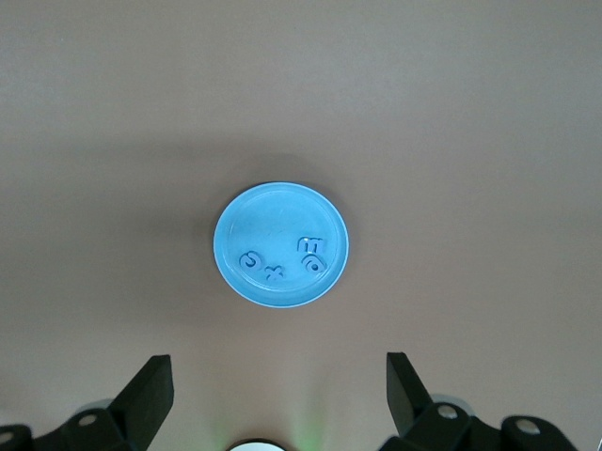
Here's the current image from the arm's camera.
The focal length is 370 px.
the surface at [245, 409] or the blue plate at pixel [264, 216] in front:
The blue plate at pixel [264, 216]
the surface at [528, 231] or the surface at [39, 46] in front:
The surface at [39, 46]
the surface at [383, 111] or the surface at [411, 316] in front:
The surface at [383, 111]
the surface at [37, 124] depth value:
493 millimeters
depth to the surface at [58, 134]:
497 millimeters
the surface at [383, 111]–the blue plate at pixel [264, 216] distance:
224 millimeters
